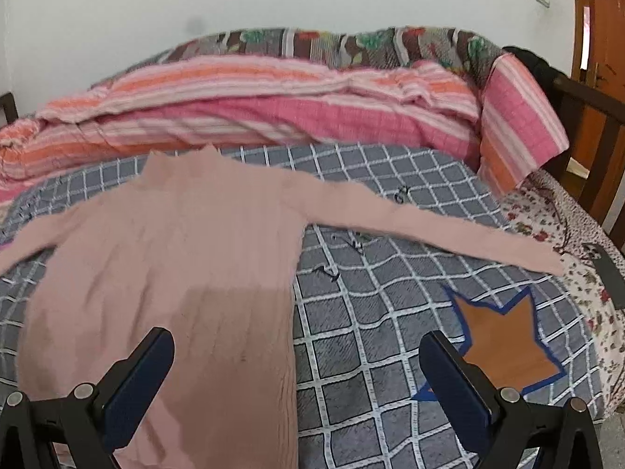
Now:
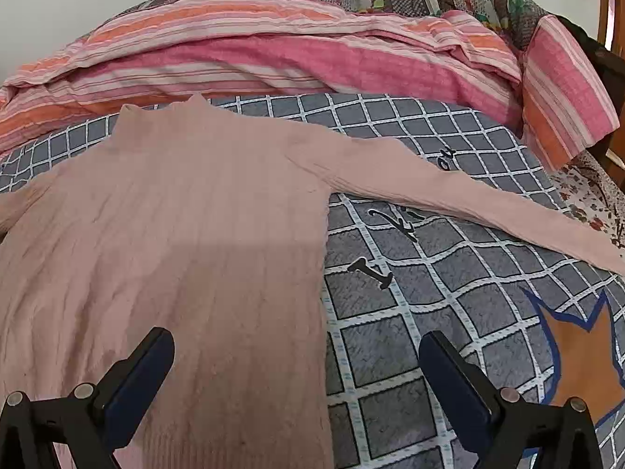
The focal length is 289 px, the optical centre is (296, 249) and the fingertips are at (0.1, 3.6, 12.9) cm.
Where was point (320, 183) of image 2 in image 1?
[300, 217]
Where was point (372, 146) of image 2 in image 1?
[342, 188]
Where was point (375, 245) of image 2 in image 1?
[331, 257]
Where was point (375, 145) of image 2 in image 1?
[344, 188]
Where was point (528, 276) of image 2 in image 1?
[450, 276]
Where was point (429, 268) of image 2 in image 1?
[368, 271]
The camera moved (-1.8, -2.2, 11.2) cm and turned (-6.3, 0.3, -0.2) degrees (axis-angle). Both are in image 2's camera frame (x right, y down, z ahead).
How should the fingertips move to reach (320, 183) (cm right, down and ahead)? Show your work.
Same point in image 1: (300, 217)
Lens distortion: small
With the camera's turn undone = (300, 217) rotated by (6.3, -0.3, 0.2) degrees = (299, 184)
Shift in x = 299 - 320 = -21 px
Pixels from centre = 299 - 296 = 3 px
Depth = (focal length · move right - pixels from centre · move ahead) / shift = (289 · (-1.8) - 3 · 11.2) / (-21) = (-520.2 - 33.6) / (-21) = -553.8 / (-21) = 26.4 cm
Right of the camera ≈ 2.2 cm
Down from the camera ≈ -6.2 cm
From the fingertips = (right, down, depth) - fingertips = (2.2, -6.2, 26.4) - (0.1, 3.6, 12.9) = (2.1, -9.8, 13.5) cm
Is that point where the fingertips would close? no
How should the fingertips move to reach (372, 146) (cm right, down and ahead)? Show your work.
Same point in image 1: (342, 188)
Lens distortion: too large to triangulate
Estimated depth ≈ 29.4 cm
Right of the camera ≈ 8.3 cm
Down from the camera ≈ -11.3 cm
From the fingertips = (right, down, depth) - fingertips = (8.3, -11.3, 29.4) - (0.1, 3.6, 12.9) = (8.2, -14.9, 16.5) cm
Is that point where the fingertips would close? no
